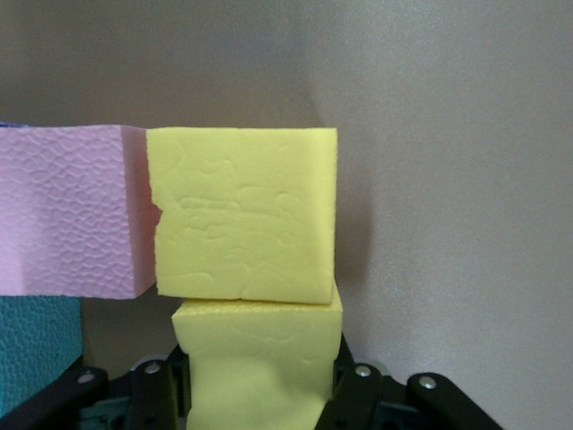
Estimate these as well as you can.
If the gripper were directly over the yellow block at pixel column 245, row 196 but should be over the light blue block at pixel column 40, row 327, which way should it shift to correct the error, right or left? Answer: left
Imagine a barrier running down the left edge of the frame. Which would be nearer to it sideways, the pink block at pixel column 78, row 217 or the yellow block at pixel column 245, row 196? Answer: the pink block
Nudging the pink block at pixel column 78, row 217 so it sits further from the image's vertical centre line means moving it which way, right or left? Answer: left
Scanning the photo from top to bottom, which of the light blue block at pixel column 40, row 327 or the yellow block at pixel column 245, row 196 would you reach last? Answer: the light blue block
